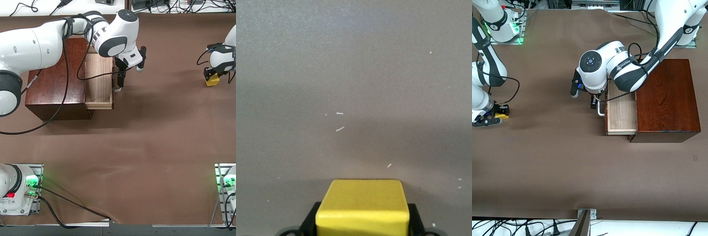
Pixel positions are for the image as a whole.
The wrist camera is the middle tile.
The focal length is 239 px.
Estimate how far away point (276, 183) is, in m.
0.170
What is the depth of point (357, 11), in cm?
14.6
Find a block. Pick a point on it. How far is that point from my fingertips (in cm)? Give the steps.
Where the fingertips would meet: pixel (367, 216), depth ≈ 16.4 cm
Block: pixel (363, 219), depth ≈ 12.9 cm
Forward = object depth − fingertip depth = 12.9 − 16.4 = -3.5 cm
Right of the fingertips ≈ 0.0 cm
Down from the fingertips ≈ -1.1 cm
Distance = √(forward² + right² + down²) = √((-3.5)² + 0.0² + (-1.1)²) = 3.7 cm
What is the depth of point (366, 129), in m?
0.161
